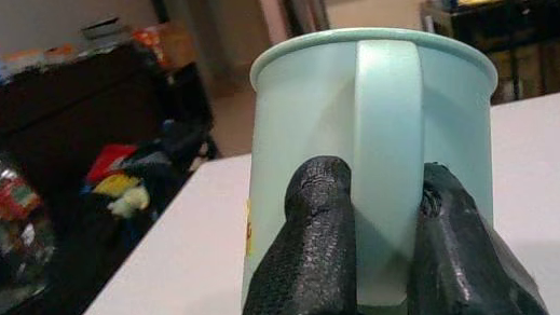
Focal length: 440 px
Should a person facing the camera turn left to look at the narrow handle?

yes

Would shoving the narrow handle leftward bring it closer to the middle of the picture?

yes

